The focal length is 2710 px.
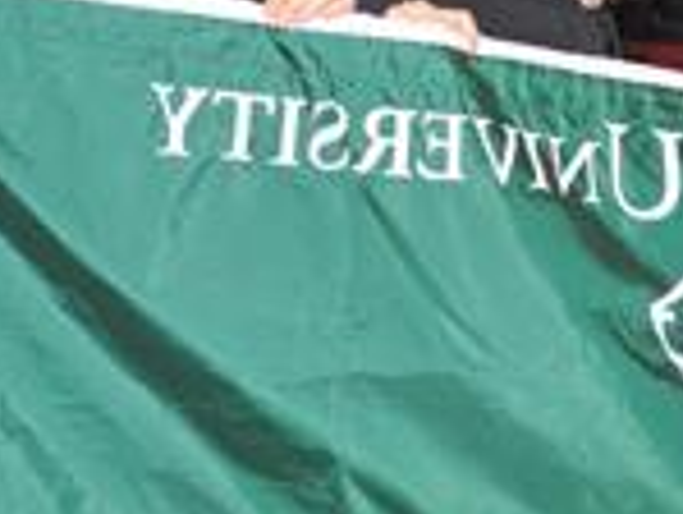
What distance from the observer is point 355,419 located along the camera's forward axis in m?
3.27

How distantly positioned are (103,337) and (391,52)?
0.57 m

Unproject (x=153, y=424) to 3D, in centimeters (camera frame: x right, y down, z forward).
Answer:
(-21, 19, 316)

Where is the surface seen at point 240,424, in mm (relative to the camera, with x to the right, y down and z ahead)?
(-114, 193, 3210)

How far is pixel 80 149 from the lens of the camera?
324 cm

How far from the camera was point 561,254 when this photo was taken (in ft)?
11.4

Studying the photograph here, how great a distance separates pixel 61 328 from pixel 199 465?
220mm

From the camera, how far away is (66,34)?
3282mm

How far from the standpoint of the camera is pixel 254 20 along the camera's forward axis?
3.39 metres

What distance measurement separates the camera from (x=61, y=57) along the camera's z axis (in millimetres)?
3268

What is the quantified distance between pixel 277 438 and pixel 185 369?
13 centimetres

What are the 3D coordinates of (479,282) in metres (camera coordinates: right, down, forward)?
(0.17, 0.03, 3.39)

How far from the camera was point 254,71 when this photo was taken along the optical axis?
133 inches

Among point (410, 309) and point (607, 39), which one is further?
point (607, 39)

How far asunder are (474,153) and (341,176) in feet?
0.65

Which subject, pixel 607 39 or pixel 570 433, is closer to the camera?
pixel 570 433

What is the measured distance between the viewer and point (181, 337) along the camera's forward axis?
3.21 meters

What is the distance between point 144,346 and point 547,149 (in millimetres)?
637

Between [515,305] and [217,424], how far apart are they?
43 cm

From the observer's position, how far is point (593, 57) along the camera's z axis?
12.3 feet

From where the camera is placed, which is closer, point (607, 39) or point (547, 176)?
point (547, 176)
